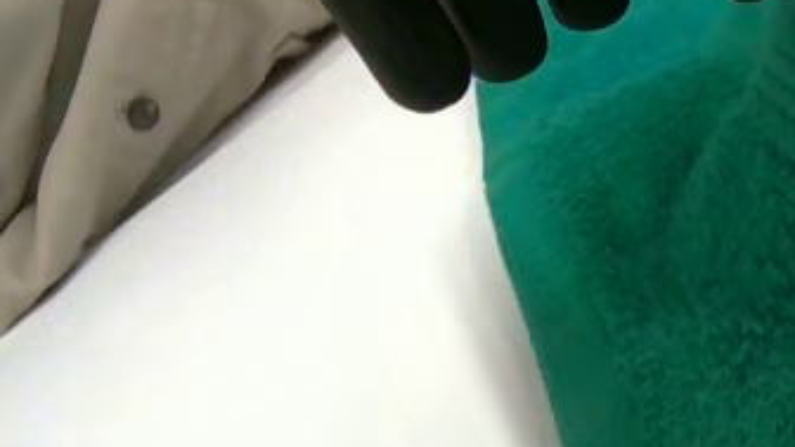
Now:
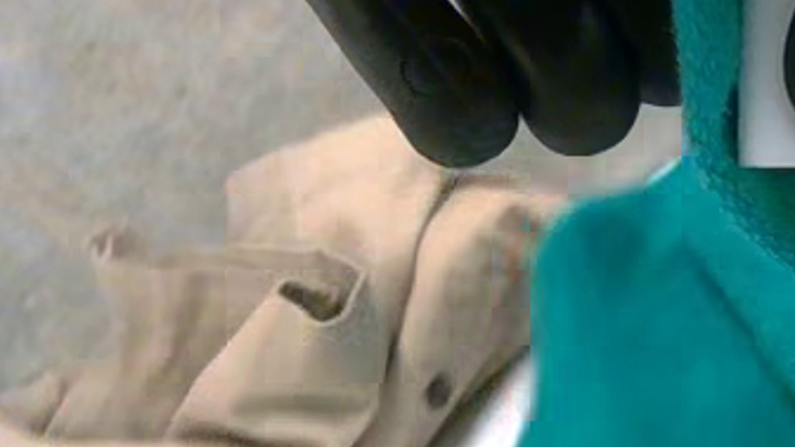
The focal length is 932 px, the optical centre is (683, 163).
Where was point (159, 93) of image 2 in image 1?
out of view
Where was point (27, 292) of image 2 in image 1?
out of view
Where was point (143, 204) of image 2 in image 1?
out of view
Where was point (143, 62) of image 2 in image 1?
out of view
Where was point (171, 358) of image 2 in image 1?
out of view
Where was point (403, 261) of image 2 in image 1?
out of view
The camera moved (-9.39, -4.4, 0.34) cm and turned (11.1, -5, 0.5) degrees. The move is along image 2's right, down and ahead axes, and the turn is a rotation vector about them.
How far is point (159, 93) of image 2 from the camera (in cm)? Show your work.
In image 1: out of view, so can't triangulate
Depth by eye ~ 53.3 cm
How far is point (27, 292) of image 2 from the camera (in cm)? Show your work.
In image 1: out of view, so can't triangulate
Depth by eye ~ 53.1 cm
